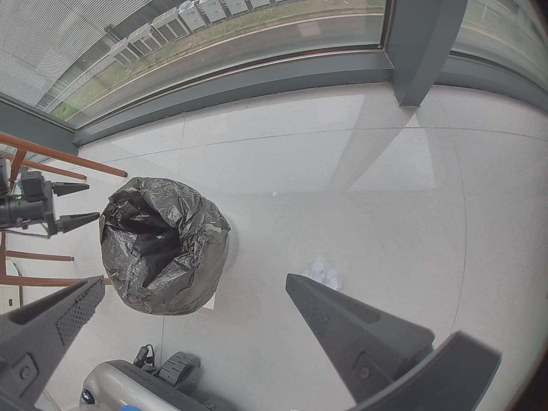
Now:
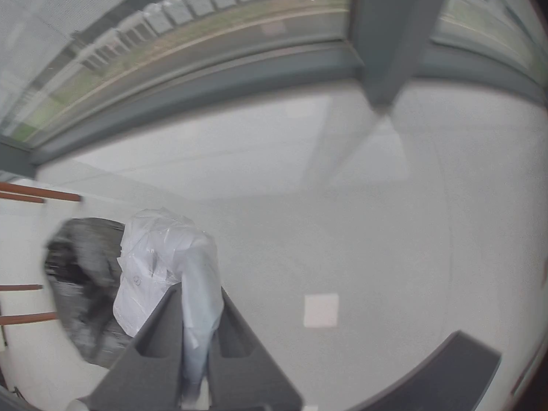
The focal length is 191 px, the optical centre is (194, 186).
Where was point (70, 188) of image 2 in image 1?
[115, 165]
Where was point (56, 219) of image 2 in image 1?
[99, 192]
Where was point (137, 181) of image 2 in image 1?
[185, 159]
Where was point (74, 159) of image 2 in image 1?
[119, 139]
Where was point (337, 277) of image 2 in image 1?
[365, 250]
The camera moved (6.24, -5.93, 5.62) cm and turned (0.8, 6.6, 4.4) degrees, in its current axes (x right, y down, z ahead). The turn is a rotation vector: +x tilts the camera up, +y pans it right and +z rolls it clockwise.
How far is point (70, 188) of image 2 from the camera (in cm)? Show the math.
In image 1: (115, 165)
Lens distortion: too large to triangulate
Depth by eye ≈ 71.0 cm
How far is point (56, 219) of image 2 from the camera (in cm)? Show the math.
In image 1: (99, 192)
Lens distortion: too large to triangulate
Depth by eye ≈ 72.0 cm
